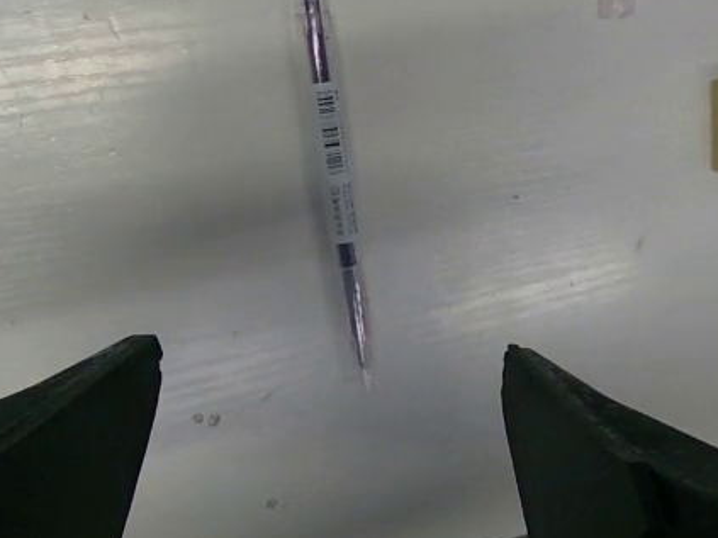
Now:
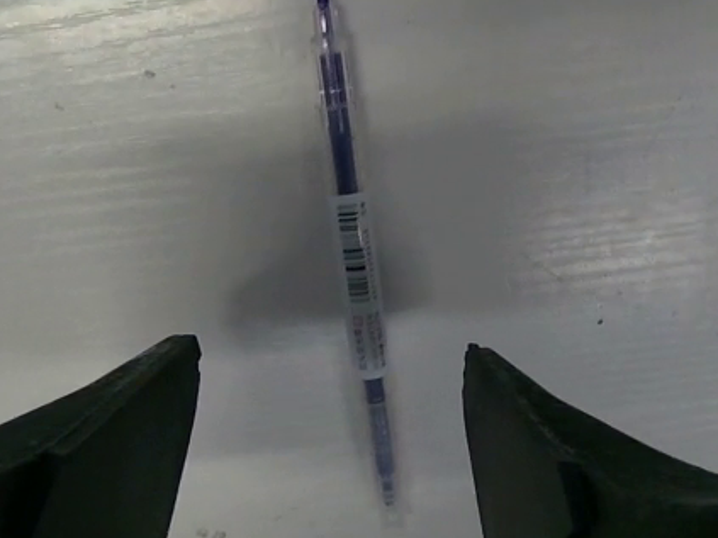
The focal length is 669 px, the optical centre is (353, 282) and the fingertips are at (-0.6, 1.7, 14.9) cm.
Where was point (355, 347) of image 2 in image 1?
[333, 216]
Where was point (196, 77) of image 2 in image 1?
out of view
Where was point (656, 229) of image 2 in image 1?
[545, 121]
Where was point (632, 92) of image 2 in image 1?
[520, 12]
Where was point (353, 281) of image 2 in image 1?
[330, 156]
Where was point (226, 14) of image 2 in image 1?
out of view
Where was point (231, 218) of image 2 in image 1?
[229, 111]
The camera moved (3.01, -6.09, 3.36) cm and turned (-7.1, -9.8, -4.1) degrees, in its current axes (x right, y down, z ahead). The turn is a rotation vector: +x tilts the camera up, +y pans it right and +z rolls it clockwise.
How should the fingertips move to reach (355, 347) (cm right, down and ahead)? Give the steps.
Same point in image 1: (333, 216)
Lens distortion: small
Without the rotation = (333, 216) rotated by (7.1, 9.8, 4.1) degrees = (457, 132)
Shift in y = 132 - 347 = -215 px
Pixels from centre = 132 - 282 = -150 px
Depth = (focal length * move down - pixels from centre * move ahead) / shift = (669 * (-6.09) - (-150) * 3.36) / (-215) = (-4074.21 - (-504)) / (-215) = -3570.21 / (-215) = 16.6 cm
Right of the camera = (x - centre x) * depth / focal length = (355 - 353) * 16.6 / 669 = 0.0 cm
Down from the camera = (y - centre y) * depth / focal length = (347 - 282) * 16.6 / 669 = 1.6 cm
Offset = (right, down, depth) - fingertips = (0.0, 1.6, 16.6) - (-0.6, 1.7, 14.9) = (0.6, -0.1, 1.7) cm
Between the fingers? maybe
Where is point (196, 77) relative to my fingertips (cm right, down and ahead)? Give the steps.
Same point in image 1: out of view, so can't triangulate
Depth ≈ 14.6 cm
Right of the camera = (x - centre x) * depth / focal length = (196 - 353) * 14.6 / 669 = -3.4 cm
Down from the camera = (y - centre y) * depth / focal length = (77 - 282) * 14.6 / 669 = -4.5 cm
Offset = (right, down, depth) - fingertips = (-3.4, -4.5, 14.6) - (-0.6, 1.7, 14.9) = (-2.8, -6.2, -0.3) cm
Between the fingers? no
